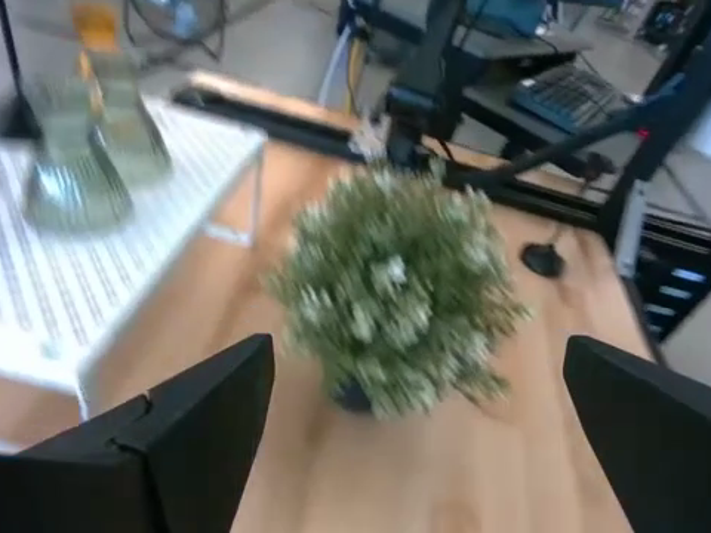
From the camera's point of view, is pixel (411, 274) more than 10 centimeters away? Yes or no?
Yes
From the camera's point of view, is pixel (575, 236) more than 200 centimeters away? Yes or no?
No
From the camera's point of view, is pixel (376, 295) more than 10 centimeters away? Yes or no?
Yes
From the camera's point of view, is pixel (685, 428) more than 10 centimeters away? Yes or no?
No
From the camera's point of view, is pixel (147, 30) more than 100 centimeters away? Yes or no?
Yes
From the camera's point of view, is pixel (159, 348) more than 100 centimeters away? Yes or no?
No
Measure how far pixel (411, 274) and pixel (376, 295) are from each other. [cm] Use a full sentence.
The distance from pixel (411, 274) to pixel (376, 295) is 3.0 centimeters.
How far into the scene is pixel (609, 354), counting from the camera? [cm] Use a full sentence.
The depth of pixel (609, 354) is 9.0 centimeters.
